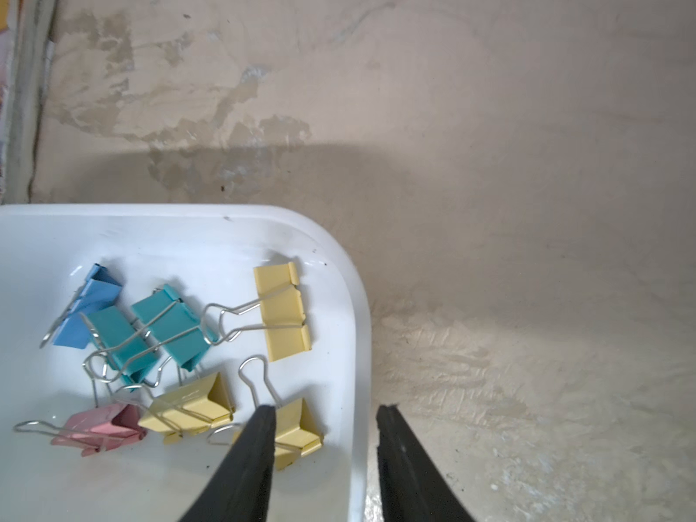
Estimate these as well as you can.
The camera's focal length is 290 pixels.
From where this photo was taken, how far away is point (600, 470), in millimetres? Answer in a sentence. Point (600, 470) sits 156 millimetres from the camera.
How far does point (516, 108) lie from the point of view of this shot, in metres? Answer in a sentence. The z-distance from the camera to point (516, 108) is 0.180 metres.
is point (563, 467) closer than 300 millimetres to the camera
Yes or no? yes
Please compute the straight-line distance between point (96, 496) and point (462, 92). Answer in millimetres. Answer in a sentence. A straight line from point (96, 496) to point (462, 92) would be 323 millimetres long.
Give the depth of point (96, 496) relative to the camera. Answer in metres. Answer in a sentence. The z-distance from the camera to point (96, 496) is 0.170 metres.
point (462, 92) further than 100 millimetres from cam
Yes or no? yes
